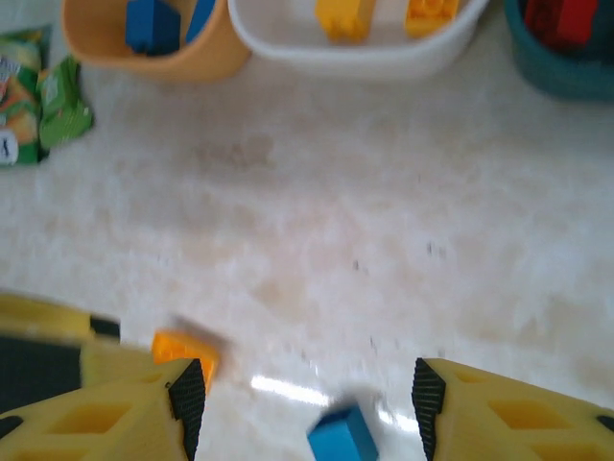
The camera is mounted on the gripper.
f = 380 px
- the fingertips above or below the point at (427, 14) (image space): Below.
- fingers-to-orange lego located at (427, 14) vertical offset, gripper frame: Up: 95 millimeters.
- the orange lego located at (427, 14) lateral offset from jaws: Right: 77 millimeters.
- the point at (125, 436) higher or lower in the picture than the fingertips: Lower.
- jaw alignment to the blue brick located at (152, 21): Left: 129 millimeters, up: 97 millimeters.
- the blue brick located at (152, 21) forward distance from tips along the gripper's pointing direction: 289 millimeters.
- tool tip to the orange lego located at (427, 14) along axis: 208 millimeters.
